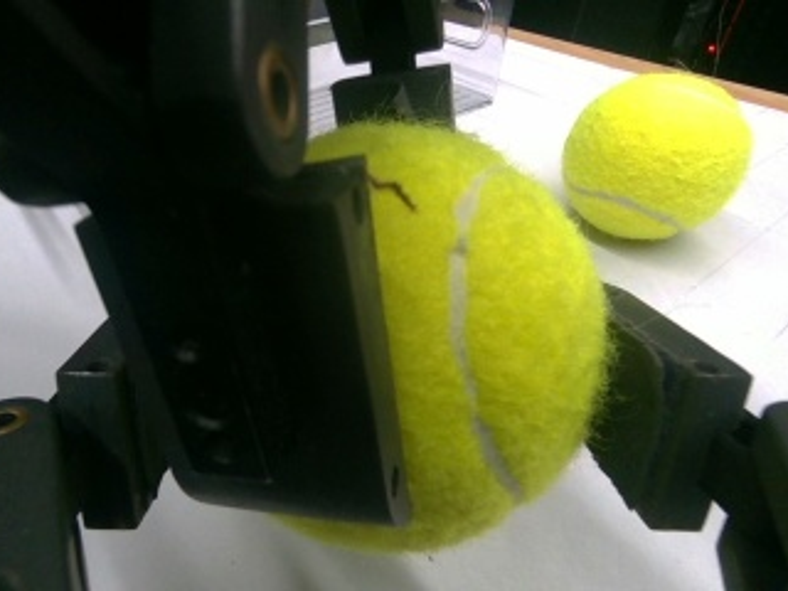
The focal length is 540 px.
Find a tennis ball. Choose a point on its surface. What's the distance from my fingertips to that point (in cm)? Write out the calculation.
Where the fingertips would meet: pixel (373, 336), depth ≈ 11.2 cm
Tennis ball: pixel (661, 139), depth ≈ 19.2 cm
Ahead = object depth - fingertip depth = 19.2 - 11.2 = 8.0 cm
Right of the fingertips ≈ 11.1 cm
Down from the fingertips ≈ -6.5 cm
Distance = √(ahead² + right² + down²) = √(8.0² + 11.1² + (-6.5)²) = 15.1 cm
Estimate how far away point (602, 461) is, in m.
0.088
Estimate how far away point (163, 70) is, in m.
0.045
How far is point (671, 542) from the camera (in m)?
0.133
